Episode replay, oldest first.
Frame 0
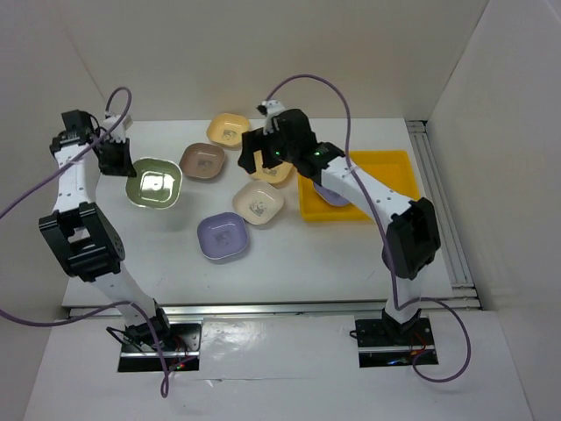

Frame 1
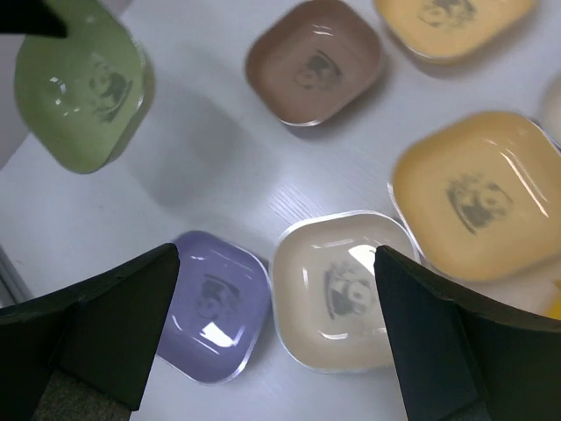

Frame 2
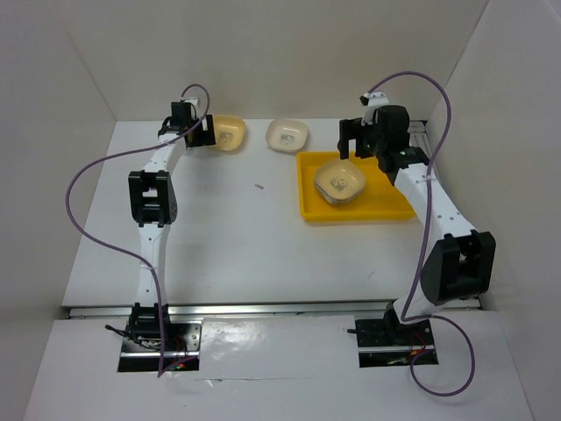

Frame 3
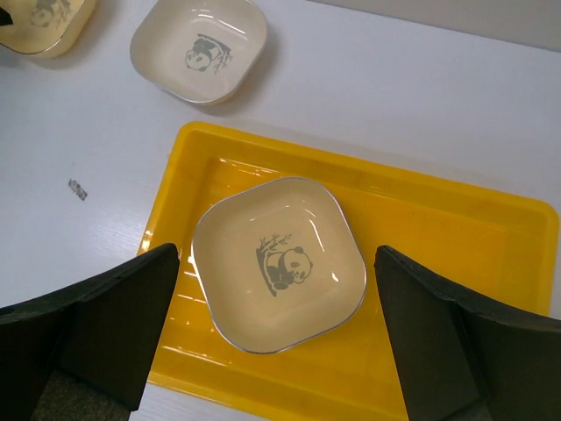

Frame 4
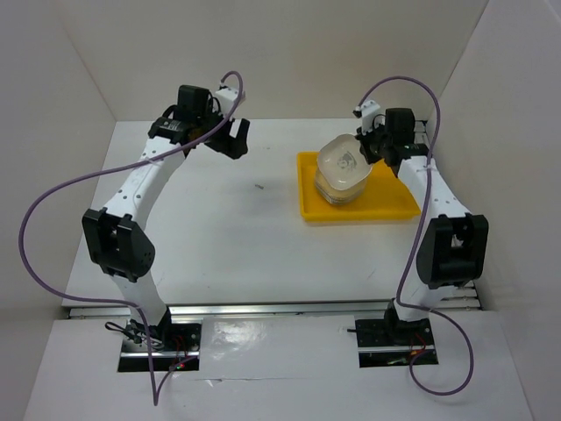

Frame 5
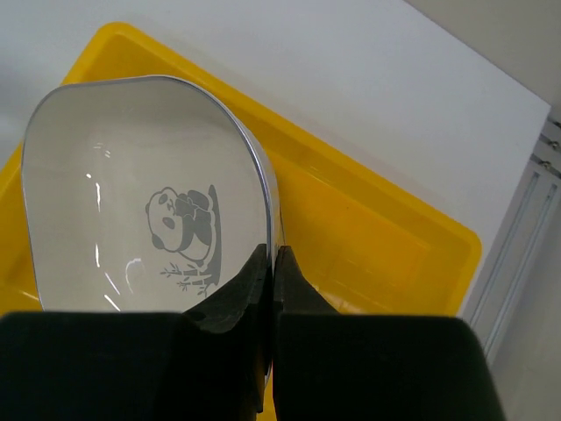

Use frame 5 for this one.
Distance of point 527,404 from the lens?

0.360 meters

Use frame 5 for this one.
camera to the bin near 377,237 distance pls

0.354 meters

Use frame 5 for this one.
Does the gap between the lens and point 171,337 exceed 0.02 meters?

yep

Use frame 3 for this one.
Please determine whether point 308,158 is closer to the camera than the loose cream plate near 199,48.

yep

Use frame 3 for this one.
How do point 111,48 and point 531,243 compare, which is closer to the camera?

point 531,243

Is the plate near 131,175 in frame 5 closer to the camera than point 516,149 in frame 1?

yep

